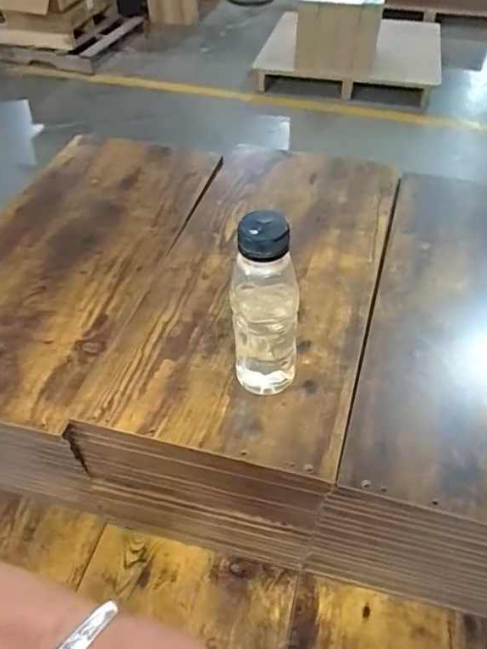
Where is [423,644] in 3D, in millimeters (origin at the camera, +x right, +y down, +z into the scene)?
(220, 391, 555)

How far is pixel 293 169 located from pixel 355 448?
49.5 cm

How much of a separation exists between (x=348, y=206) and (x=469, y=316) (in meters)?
0.25

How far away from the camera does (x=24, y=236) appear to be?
2.422 feet

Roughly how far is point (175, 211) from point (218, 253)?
0.13m

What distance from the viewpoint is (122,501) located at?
622 millimetres

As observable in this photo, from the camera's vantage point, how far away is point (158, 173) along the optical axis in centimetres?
85.7

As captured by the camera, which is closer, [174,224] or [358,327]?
[358,327]

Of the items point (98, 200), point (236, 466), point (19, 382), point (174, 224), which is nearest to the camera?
point (236, 466)

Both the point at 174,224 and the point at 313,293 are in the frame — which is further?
the point at 174,224

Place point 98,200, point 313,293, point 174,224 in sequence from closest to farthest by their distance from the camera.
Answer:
point 313,293
point 174,224
point 98,200

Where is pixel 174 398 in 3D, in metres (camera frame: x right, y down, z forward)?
(-0.072, 0.078, 0.511)

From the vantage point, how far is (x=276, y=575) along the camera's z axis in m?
0.61

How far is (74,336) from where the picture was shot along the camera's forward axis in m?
0.59

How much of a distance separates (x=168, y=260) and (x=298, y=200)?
0.23 metres

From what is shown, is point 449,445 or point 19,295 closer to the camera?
point 449,445

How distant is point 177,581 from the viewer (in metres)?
0.61

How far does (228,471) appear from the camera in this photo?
48.5cm

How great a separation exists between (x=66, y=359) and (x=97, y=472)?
5.49 inches

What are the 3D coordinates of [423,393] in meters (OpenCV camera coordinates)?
(0.197, 0.076, 0.525)

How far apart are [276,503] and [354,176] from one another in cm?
53.9

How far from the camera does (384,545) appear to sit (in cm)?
51.5

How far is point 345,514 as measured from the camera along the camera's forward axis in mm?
489
